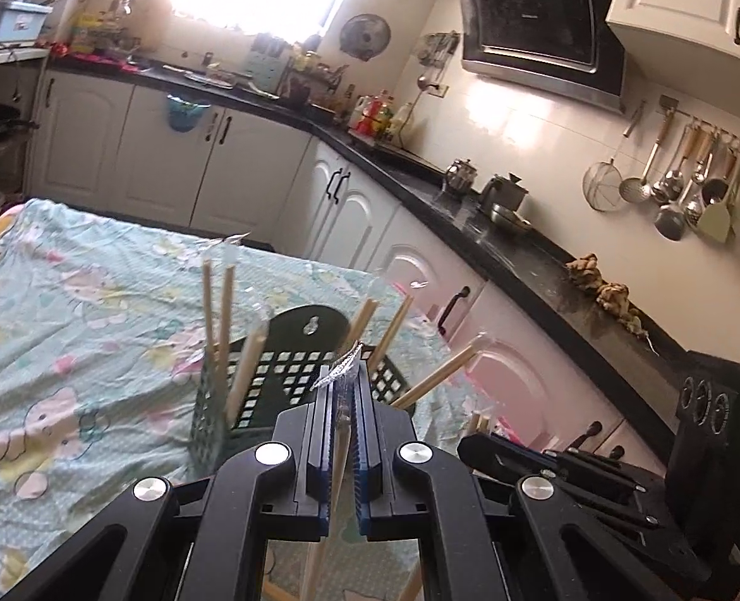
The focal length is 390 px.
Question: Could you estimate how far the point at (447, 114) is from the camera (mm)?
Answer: Approx. 1747 mm

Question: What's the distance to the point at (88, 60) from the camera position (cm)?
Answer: Approx. 100.3 cm

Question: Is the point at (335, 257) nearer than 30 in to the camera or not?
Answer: No

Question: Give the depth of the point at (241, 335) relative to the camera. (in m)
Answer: Approx. 0.475 m

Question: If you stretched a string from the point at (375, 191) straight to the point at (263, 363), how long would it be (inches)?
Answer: Approx. 36.5 in

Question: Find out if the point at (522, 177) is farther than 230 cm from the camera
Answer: No

